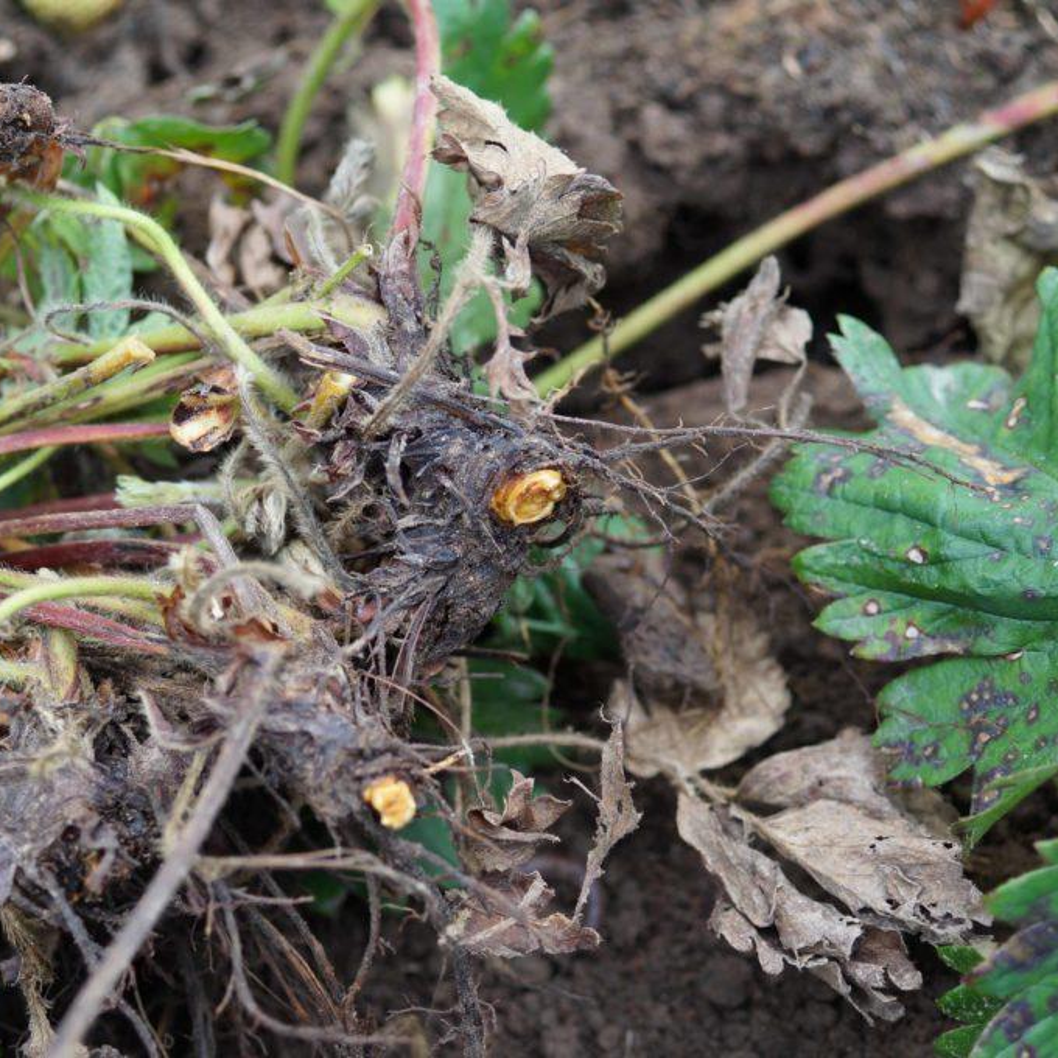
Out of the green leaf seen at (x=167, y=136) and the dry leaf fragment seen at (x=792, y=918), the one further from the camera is the green leaf.
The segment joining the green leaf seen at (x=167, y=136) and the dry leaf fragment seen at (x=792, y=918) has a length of 5.9 inches.
